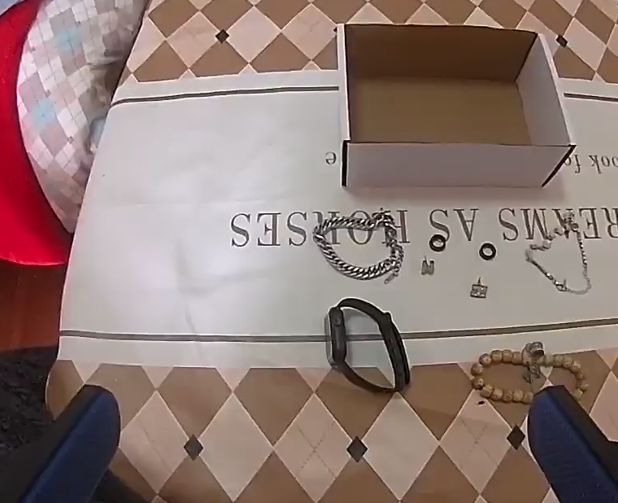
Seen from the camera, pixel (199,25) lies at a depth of 49.0 cm.
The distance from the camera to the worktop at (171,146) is 44.1 cm.
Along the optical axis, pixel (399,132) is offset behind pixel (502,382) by 7.2 cm.
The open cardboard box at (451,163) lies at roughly 37.6 cm from the camera.
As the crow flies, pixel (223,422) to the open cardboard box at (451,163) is 26.6 cm.
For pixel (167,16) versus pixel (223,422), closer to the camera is pixel (223,422).
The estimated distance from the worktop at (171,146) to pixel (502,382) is 34.9 cm.
